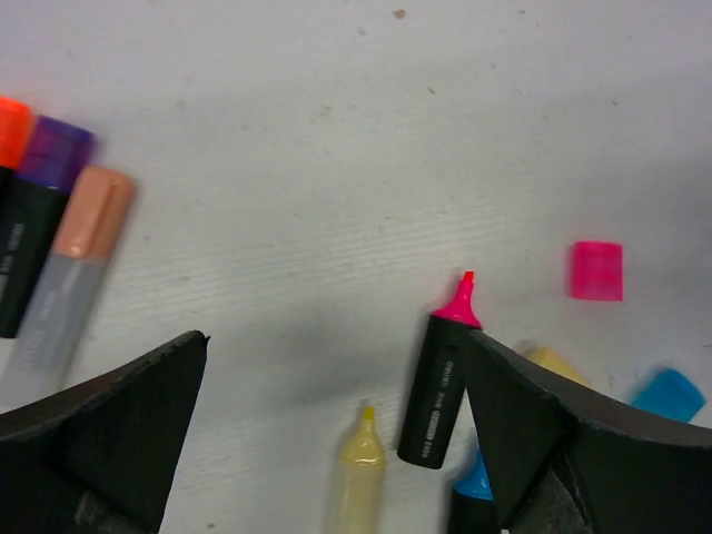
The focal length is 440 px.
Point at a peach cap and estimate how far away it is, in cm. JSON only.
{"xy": [100, 200], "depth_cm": 20.0}
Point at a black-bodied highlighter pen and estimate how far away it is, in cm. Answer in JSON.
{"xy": [33, 203], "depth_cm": 19.9}
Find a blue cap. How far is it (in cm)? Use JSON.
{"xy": [671, 397], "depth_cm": 22.4}
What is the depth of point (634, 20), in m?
0.252
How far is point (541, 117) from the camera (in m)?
0.242
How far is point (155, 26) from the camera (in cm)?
22.6
